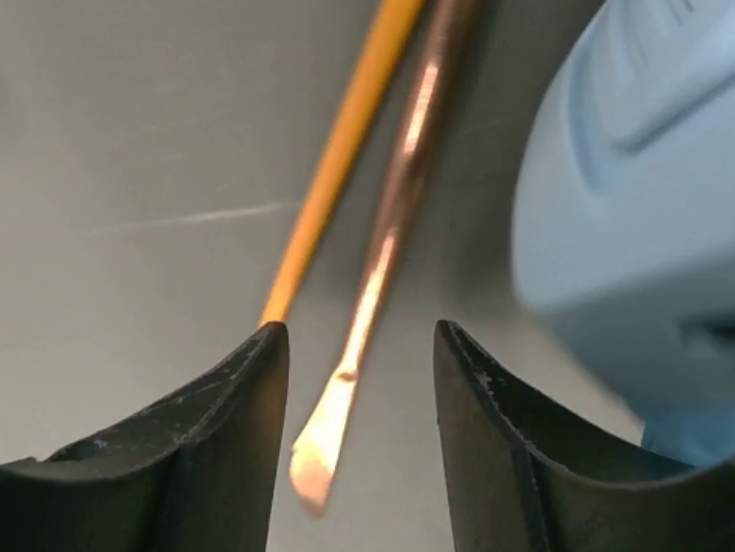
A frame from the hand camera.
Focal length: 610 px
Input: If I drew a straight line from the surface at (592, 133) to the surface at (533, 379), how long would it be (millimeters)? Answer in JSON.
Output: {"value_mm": 96}
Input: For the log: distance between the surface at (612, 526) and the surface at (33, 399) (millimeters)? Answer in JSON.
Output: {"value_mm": 219}
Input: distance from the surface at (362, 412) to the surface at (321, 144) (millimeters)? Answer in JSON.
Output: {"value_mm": 86}
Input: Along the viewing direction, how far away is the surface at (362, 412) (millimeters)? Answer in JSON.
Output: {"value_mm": 186}
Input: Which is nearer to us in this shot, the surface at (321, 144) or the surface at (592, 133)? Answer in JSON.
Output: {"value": "surface at (592, 133)"}
